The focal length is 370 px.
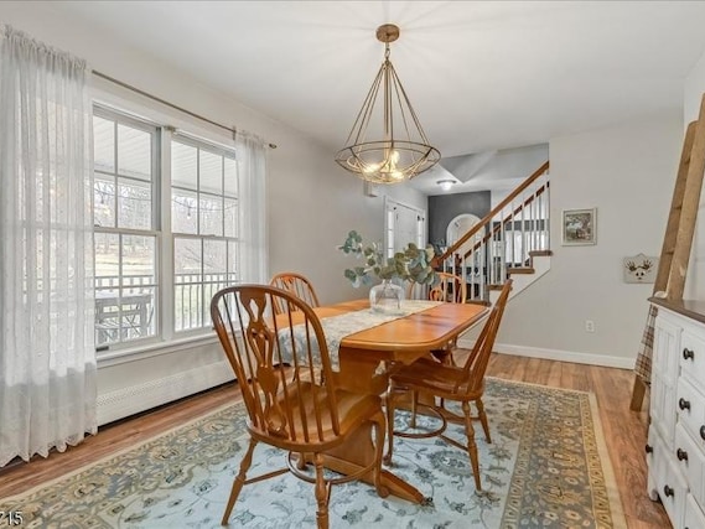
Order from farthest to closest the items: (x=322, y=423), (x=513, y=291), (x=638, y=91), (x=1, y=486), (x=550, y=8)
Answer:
(x=513, y=291) > (x=638, y=91) > (x=550, y=8) > (x=1, y=486) > (x=322, y=423)

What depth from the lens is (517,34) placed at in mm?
2273

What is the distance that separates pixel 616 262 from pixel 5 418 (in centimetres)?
494

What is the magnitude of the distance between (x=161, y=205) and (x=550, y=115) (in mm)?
3521

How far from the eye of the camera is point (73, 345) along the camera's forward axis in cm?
207

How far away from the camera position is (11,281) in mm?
1833

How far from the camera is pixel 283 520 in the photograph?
1.50 m

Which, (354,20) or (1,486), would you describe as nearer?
(1,486)

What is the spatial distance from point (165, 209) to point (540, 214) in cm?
403

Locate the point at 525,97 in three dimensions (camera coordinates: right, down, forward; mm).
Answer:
(1464, -1412, 3124)

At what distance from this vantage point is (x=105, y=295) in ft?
7.98

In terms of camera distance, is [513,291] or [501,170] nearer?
[513,291]

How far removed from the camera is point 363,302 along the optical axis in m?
2.72

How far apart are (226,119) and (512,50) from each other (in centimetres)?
226

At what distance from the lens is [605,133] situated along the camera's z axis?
383cm

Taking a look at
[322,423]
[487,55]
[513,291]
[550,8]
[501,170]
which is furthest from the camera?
[501,170]

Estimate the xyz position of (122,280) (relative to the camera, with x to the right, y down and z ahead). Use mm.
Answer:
(-1572, 110, 2519)

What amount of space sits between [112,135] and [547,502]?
3218 mm

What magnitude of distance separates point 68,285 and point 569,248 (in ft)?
14.5

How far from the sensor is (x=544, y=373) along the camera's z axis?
141 inches

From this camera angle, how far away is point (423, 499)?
160 cm

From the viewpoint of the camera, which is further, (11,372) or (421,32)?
(421,32)

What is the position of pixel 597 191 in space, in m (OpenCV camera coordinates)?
(2.57, -0.77, 3.88)
